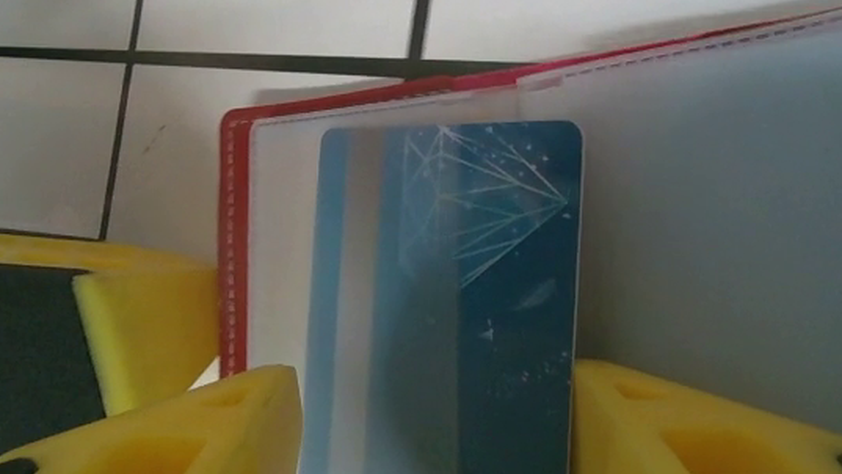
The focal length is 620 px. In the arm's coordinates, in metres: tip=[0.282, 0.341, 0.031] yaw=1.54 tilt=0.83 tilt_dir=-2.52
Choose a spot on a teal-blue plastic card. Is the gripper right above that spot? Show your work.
Teal-blue plastic card: pixel (449, 284)
Where the gripper would land: (438, 393)
Gap right in the image ≈ 0.002 m
Gap up in the image ≈ 0.017 m
Image right, in the arm's axes = (cos(yaw), sin(yaw)) = (cos(1.54), sin(1.54)) = (0.031, 1.000)
Image up, in the arm's axes = (-sin(yaw), cos(yaw)) = (-1.000, 0.031)
Move = gap right · image right + gap up · image up = 0.002 · (0.031, 1.000) + 0.017 · (-1.000, 0.031) = (-0.017, 0.003) m
Target = tip + move = (0.282, 0.341) + (-0.017, 0.003) = (0.265, 0.344) m
Length of the move = √((-0.017)² + 0.003²) = 0.017 m
Lined up (within 0.02 m)? 0.017 < 0.02, so yes
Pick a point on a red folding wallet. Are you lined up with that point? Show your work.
Red folding wallet: pixel (237, 240)
Where the gripper would land: (438, 393)
Gap right in the image ≈ -0.062 m
Gap up in the image ≈ 0.026 m
Image right, in the arm's axes = (cos(yaw), sin(yaw)) = (cos(1.54), sin(1.54)) = (0.031, 1.000)
Image up, in the arm's axes = (-sin(yaw), cos(yaw)) = (-1.000, 0.031)
Move = gap right · image right + gap up · image up = -0.062 · (0.031, 1.000) + 0.026 · (-1.000, 0.031) = (-0.028, -0.061) m
Target = tip + move = (0.282, 0.341) + (-0.028, -0.061) = (0.254, 0.280) m
Length of the move = √((-0.028)² + (-0.061)²) = 0.067 m
Lined up (within 0.02 m)? 0.067 ≥ 0.02, so no
